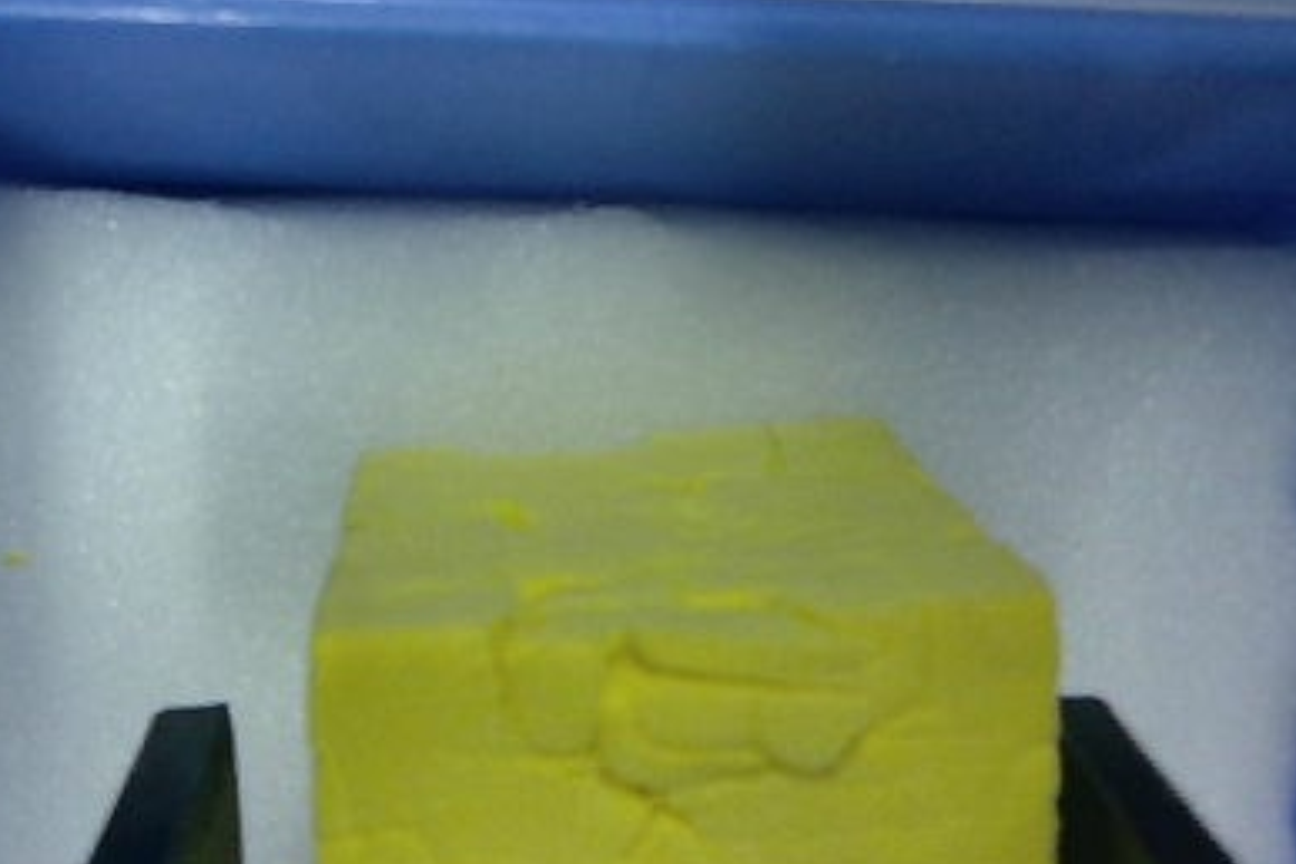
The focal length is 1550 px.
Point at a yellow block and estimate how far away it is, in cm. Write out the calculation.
Location: (694, 711)
Endpoints: (309, 713), (1056, 713)
Span in the image = 1056 - 309 = 747 px
Actual span: about 5.9 cm
Distance = focal length * actual span / span in the image = 1550 * 5.9 / 747 = 12.2 cm
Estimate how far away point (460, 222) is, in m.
0.18
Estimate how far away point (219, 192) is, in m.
0.18
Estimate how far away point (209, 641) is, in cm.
18.1
